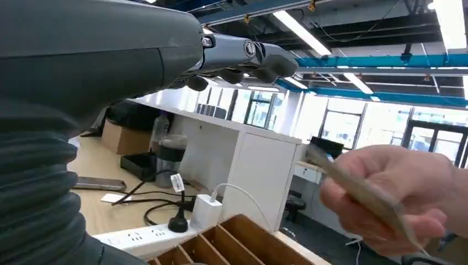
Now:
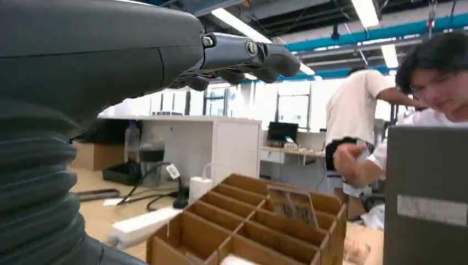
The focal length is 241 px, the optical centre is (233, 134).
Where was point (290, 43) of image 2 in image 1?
[351, 57]
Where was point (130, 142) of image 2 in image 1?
[157, 132]
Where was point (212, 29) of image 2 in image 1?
[271, 31]
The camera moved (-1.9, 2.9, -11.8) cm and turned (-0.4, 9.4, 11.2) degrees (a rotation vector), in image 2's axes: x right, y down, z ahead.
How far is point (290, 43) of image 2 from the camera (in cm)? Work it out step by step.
In image 1: (351, 57)
Lens distortion: small
Corrected for the turn = (351, 57) rotated by (0.4, -9.4, -11.2) degrees = (290, 43)
Shift in x = 290 − 290 = 0 px, too small to triangulate
Depth ≈ 489.2 cm
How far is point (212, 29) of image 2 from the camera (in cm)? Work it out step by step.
In image 1: (271, 31)
Lens distortion: small
Corrected for the turn = (271, 31) rotated by (0.4, -9.4, -11.2) degrees = (211, 28)
Shift in x = 211 − 212 = -1 px, too small to triangulate
Depth ≈ 466.1 cm
